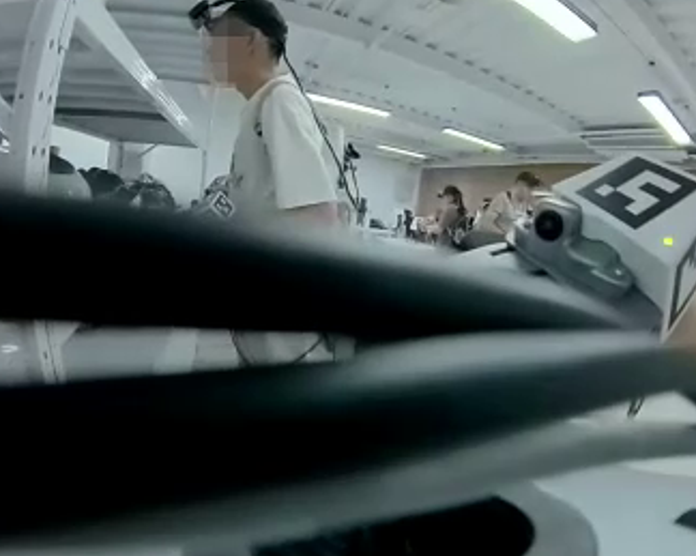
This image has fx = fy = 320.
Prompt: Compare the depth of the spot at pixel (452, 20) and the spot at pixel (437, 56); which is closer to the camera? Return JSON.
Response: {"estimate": "spot at pixel (452, 20)"}

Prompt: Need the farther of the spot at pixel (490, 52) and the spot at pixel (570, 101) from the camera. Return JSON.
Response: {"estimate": "spot at pixel (570, 101)"}

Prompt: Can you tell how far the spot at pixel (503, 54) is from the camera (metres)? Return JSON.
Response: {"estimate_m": 2.45}

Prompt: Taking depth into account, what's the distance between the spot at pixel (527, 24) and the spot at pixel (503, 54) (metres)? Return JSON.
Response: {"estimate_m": 0.58}

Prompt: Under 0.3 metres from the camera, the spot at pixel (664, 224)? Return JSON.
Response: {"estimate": true}

